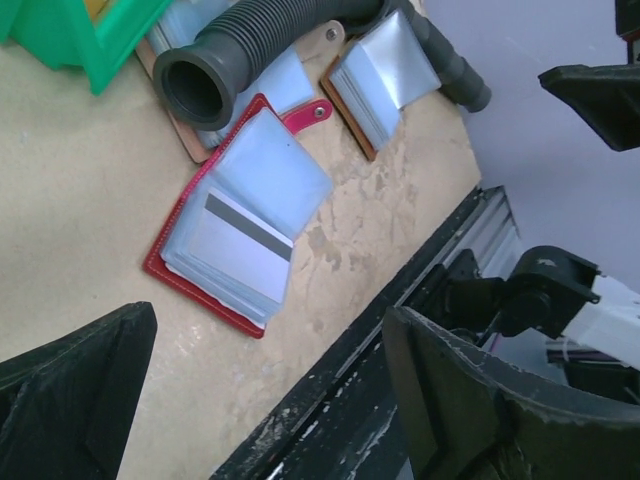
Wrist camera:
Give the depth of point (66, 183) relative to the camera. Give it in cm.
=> 23.8 centimeters from the camera.
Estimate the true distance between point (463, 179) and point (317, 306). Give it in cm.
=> 37.2 centimeters or so.
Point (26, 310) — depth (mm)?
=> 215 millimeters from the camera.
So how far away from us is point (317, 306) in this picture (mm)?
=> I'd say 381 millimeters.
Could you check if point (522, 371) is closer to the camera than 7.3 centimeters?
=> no
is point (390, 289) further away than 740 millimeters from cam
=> no
